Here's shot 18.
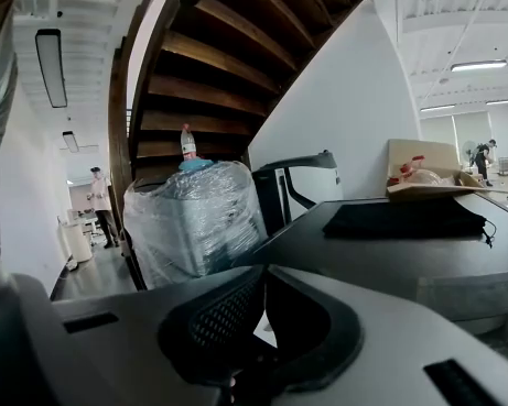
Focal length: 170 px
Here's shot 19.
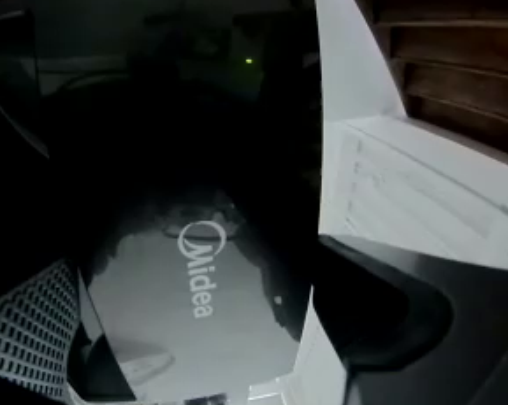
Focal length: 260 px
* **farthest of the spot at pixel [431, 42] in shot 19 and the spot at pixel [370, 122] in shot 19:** The spot at pixel [370, 122] in shot 19
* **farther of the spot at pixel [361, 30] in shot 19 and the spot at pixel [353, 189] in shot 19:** The spot at pixel [353, 189] in shot 19
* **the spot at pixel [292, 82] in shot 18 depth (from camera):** 135.6 cm
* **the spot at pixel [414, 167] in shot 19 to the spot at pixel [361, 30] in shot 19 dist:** 102.0 cm
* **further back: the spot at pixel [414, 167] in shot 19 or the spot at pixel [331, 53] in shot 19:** The spot at pixel [414, 167] in shot 19
